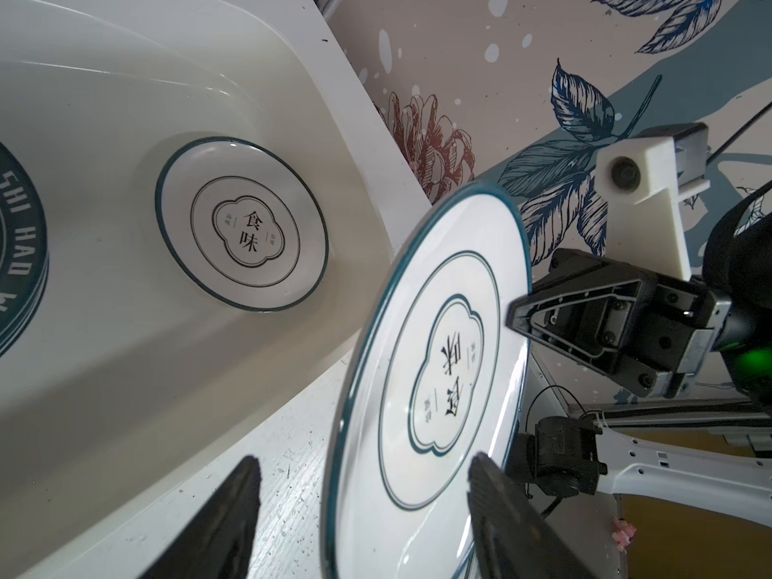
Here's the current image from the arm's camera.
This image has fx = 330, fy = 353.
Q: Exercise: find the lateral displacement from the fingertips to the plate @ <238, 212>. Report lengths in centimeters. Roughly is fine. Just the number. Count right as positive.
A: -13
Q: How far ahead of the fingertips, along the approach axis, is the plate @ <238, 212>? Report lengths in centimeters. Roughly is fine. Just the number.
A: 28
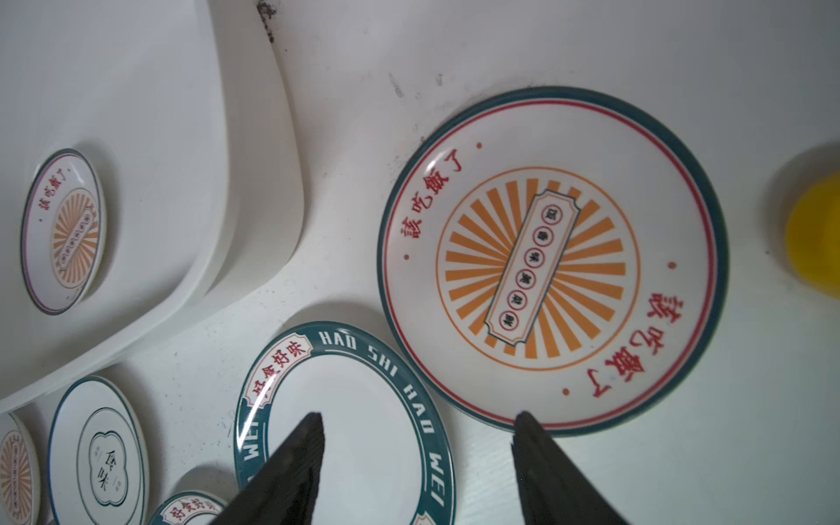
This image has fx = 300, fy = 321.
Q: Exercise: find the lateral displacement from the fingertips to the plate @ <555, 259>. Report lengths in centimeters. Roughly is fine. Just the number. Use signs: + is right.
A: +8
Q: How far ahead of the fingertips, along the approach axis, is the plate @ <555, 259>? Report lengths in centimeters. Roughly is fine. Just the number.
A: 9
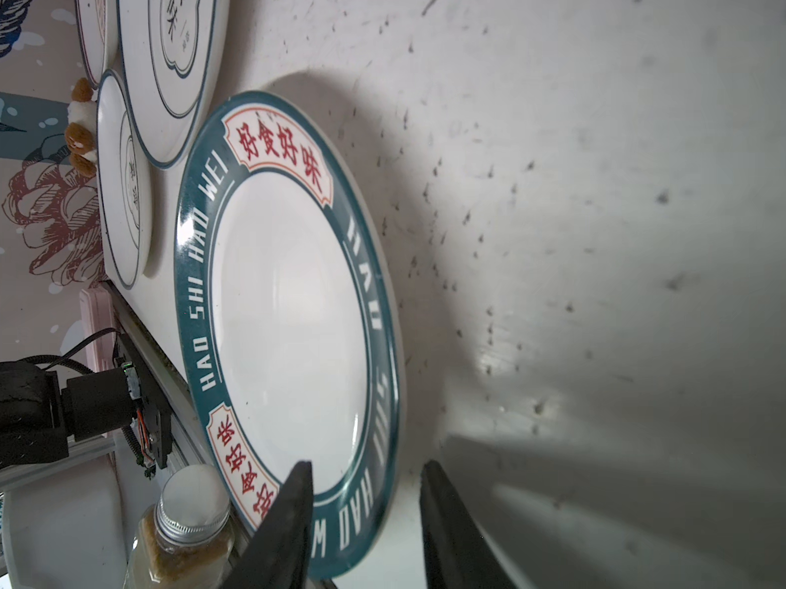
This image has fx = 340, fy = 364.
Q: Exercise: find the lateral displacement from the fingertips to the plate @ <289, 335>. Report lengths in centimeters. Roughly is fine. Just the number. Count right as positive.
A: -3
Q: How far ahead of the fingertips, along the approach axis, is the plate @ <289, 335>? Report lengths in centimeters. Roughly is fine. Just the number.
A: 6
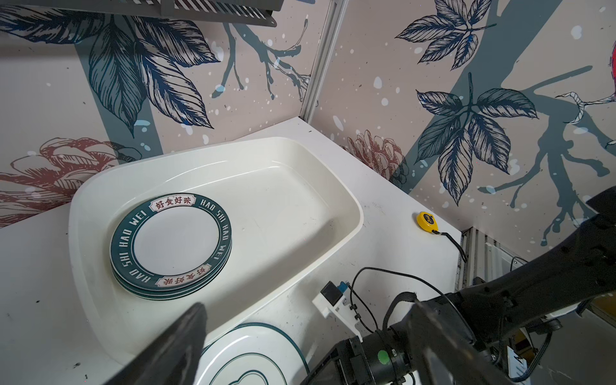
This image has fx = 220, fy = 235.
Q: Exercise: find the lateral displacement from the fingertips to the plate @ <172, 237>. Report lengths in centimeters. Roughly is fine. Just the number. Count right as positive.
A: -24
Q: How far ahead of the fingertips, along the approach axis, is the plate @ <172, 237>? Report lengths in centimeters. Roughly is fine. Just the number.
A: 26
